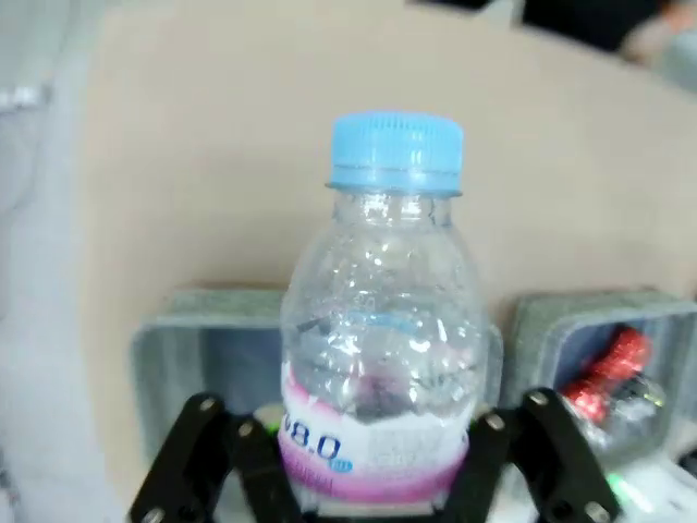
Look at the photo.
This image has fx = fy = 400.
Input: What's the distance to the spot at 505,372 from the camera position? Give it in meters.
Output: 0.367 m from the camera.
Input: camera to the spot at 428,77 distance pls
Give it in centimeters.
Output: The depth is 34.3 cm.
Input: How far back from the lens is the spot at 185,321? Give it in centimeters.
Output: Approximately 26.2 cm.
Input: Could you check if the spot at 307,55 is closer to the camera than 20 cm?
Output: no
